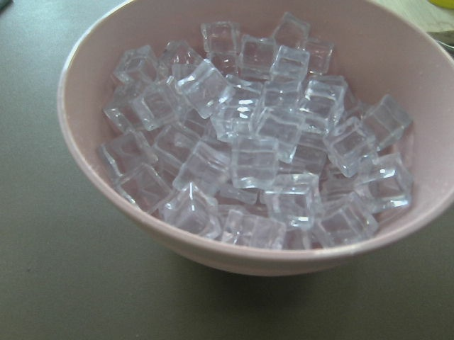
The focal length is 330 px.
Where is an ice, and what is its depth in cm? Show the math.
Position in the image: (245, 229)
Endpoints: (224, 225), (283, 236)
Span in the image = sqrt((283 - 224)**2 + (236 - 225)**2) = 60 px
Real span ~ 2.9 cm
Distance from the camera = focal length * real span / span in the image = 330 * 2.9 / 60 = 15.9 cm
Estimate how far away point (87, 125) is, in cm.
17.4
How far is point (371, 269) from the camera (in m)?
0.212
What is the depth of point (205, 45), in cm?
24.4
